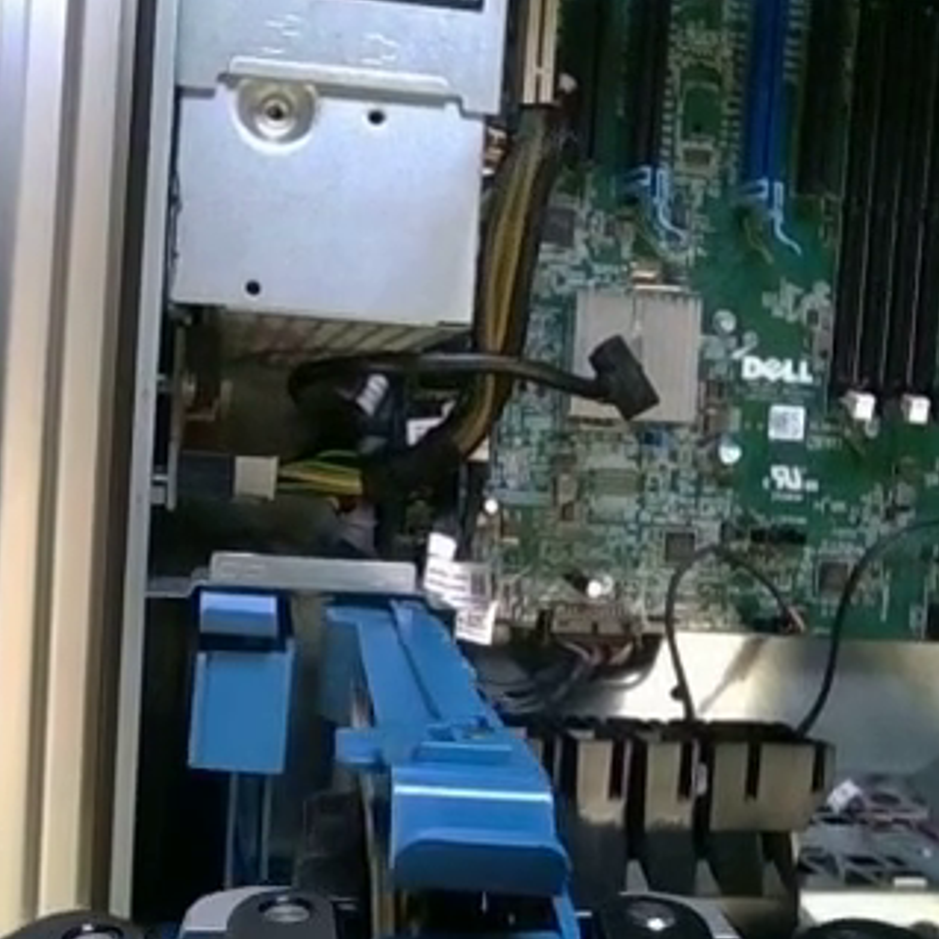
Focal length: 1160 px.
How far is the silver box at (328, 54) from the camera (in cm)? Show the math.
True span: about 6.6 cm
Edges: (177, 47), (501, 63)
Apparent span = sqrt((501 - 177)^2 + (63 - 47)^2) = 324 px
Depth = focal length * true span / apparent span = 1160 * 6.6 / 324 = 23.6 cm
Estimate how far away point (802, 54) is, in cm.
39.9
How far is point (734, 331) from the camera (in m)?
0.406
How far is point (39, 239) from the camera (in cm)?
39.9
